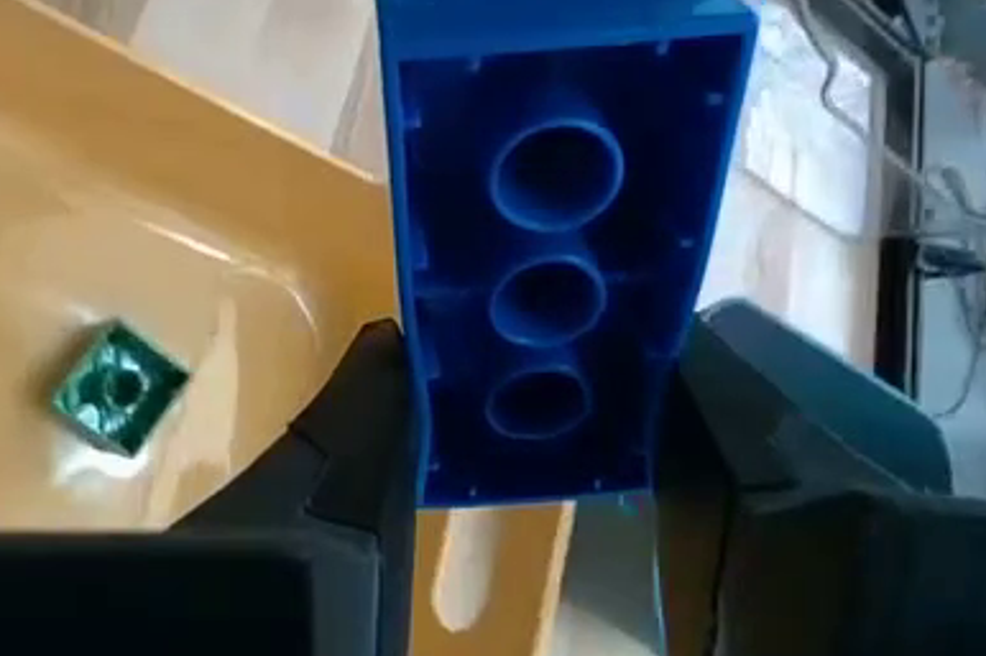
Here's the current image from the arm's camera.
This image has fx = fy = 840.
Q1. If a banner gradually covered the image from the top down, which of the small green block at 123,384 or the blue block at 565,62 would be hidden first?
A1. the blue block

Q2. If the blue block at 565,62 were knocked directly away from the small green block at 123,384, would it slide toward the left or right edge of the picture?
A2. right

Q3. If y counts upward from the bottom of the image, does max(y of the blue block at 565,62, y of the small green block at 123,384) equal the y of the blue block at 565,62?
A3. yes

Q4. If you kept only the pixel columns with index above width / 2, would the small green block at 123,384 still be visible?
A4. no

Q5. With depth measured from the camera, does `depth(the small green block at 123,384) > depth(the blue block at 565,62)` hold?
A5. yes

